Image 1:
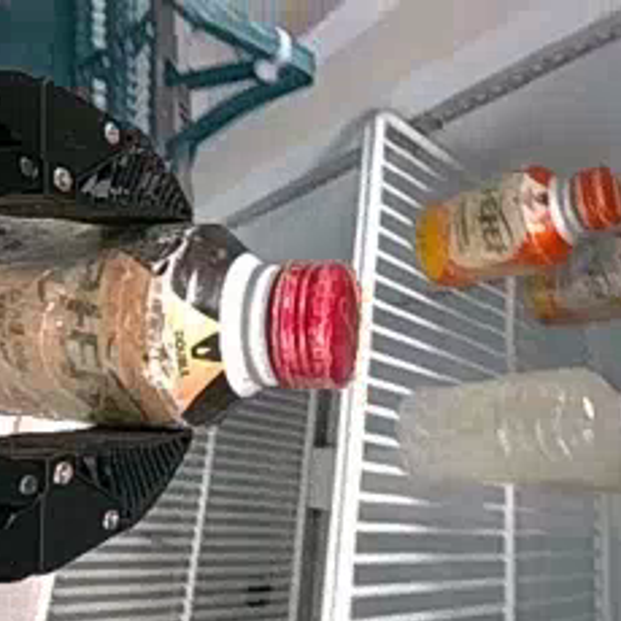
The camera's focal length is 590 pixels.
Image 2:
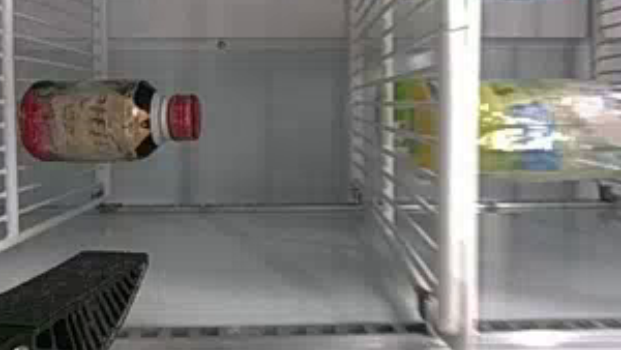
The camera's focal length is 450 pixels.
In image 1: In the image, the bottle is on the right.
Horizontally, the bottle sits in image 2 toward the left.
